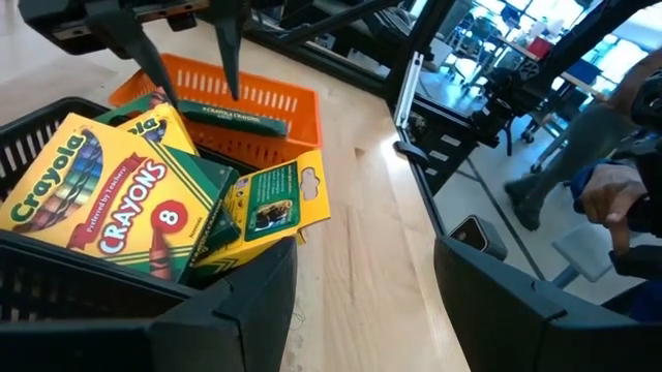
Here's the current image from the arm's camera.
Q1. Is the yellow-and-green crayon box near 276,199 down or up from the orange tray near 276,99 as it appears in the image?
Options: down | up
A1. down

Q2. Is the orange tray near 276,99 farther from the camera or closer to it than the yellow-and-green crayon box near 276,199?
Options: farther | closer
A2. farther

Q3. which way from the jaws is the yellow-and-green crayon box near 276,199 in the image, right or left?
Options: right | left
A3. left

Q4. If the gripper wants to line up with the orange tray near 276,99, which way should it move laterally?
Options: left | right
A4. left

